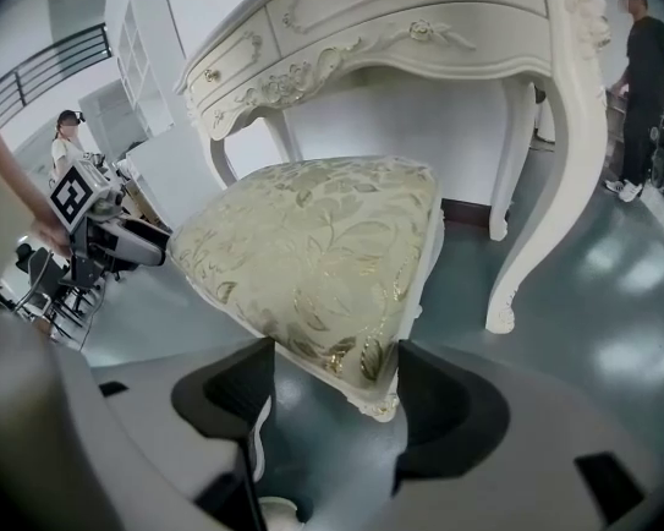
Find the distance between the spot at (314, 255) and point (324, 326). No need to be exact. 0.04m
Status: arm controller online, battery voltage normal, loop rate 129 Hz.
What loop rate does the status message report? 129 Hz
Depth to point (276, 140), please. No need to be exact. 0.73m
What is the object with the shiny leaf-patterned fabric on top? It is a cushioned seat with cream floral upholstery.
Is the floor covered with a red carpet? No, it isn't.
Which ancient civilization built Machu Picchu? The Inca
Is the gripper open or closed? The gripper is open.
